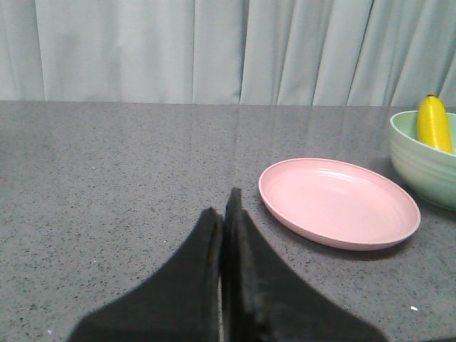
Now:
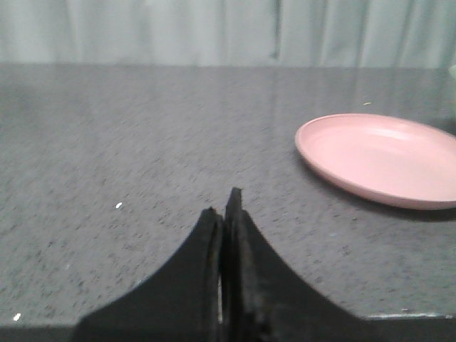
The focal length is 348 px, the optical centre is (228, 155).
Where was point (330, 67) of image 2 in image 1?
[287, 104]
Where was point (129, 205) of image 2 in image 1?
[105, 257]
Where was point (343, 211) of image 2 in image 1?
[298, 254]
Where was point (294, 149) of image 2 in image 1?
[255, 194]
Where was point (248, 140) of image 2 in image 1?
[214, 184]
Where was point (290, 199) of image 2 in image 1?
hidden
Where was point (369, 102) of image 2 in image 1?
[321, 142]
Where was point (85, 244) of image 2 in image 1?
[66, 299]
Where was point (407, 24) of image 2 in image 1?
[354, 67]
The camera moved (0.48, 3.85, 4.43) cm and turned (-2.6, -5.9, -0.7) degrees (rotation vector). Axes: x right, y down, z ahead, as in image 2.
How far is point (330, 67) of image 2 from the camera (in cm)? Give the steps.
Match in image 1: (287, 104)
Lens distortion: small
With the camera's turn undone = (287, 104) rotated by (2.6, 5.9, 0.7) degrees = (326, 87)
Shift in y = 87 − 67 = 20 px
Pixels from centre = 87 − 155 = -68 px
Depth = (focal length × move down − pixels from centre × move ahead) / shift = (348 × 3.85 − (-68) × 4.43) / 20 = (1339.8 − (-301.24)) / 20 = 1641.04 / 20 = 82.1 cm
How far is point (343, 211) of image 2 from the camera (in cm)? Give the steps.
Match in image 1: (298, 254)
Lens distortion: small
With the camera's turn undone = (298, 254) rotated by (2.6, 5.9, 0.7) degrees = (334, 241)
Shift in y = 241 − 211 = 30 px
Pixels from centre = 241 − 155 = 86 px
Depth = (focal length × move down − pixels from centre × move ahead) / shift = (348 × 3.85 − 86 × 4.43) / 30 = (1339.8 − 380.98) / 30 = 958.82 / 30 = 32.0 cm
